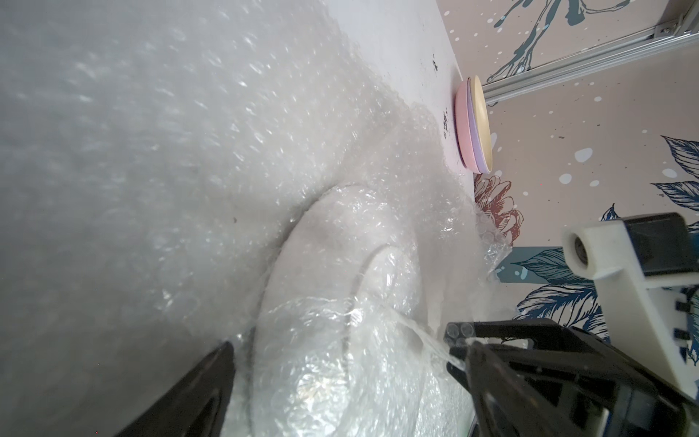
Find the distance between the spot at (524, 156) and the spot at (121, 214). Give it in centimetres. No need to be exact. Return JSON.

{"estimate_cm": 80}

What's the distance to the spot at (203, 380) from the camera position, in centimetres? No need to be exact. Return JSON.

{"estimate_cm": 8}

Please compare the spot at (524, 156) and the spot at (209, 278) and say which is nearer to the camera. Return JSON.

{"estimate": "spot at (209, 278)"}

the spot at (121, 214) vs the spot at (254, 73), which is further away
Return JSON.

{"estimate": "spot at (254, 73)"}

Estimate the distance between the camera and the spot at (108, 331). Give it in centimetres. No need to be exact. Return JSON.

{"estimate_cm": 7}

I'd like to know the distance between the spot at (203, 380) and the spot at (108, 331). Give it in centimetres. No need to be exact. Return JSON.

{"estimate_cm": 3}

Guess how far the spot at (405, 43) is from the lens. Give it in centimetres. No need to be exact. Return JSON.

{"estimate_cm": 30}

